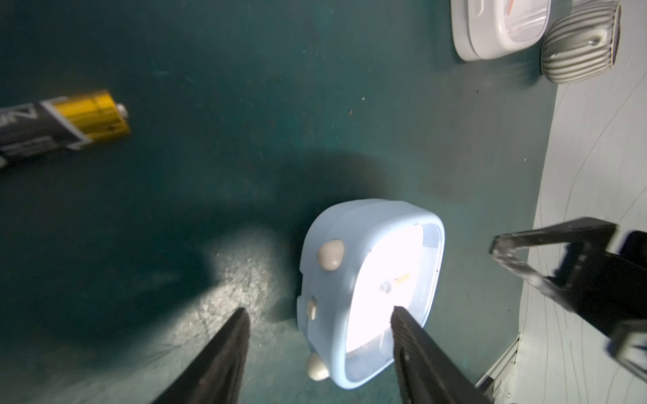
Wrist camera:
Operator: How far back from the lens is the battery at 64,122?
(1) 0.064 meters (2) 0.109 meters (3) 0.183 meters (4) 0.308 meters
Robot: 1
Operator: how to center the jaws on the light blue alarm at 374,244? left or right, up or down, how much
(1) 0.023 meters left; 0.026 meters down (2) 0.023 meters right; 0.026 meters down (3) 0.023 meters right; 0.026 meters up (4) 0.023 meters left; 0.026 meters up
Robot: 3
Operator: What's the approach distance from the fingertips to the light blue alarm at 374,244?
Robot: 0.016 meters
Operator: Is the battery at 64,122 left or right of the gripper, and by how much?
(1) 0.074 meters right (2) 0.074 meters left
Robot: 2
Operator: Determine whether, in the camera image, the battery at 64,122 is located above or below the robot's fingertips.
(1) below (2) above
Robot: 2
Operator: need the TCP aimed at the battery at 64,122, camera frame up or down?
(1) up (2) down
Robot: 1
